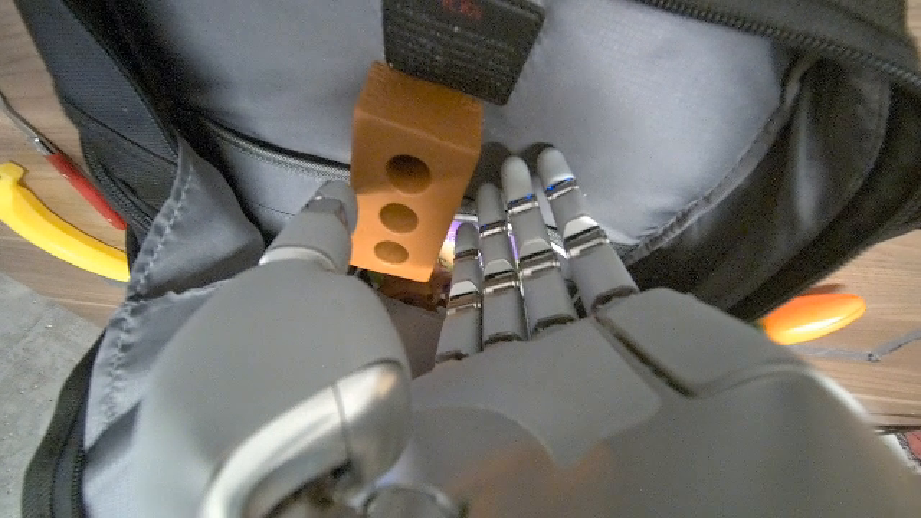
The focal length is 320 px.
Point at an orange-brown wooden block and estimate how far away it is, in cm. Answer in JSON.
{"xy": [418, 117], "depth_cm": 13.0}
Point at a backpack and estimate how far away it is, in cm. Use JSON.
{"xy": [727, 108], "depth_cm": 13.0}
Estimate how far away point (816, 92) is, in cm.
11.5
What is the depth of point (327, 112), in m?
0.16
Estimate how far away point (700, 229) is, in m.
0.18
